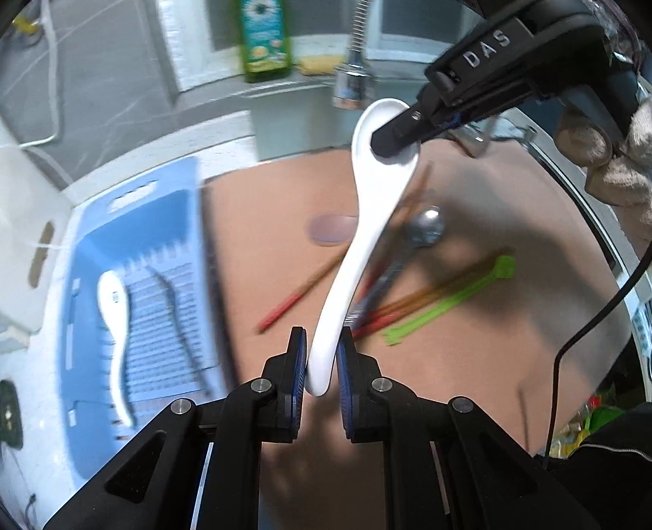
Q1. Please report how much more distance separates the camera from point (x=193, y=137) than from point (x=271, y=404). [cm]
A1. 29.9

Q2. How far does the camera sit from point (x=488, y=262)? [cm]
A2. 23.4

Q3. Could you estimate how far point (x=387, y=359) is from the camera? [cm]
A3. 19.4

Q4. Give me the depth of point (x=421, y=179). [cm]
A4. 29.7

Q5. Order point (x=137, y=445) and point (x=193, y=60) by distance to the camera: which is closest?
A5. point (x=137, y=445)

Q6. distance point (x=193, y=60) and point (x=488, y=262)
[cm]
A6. 58.4

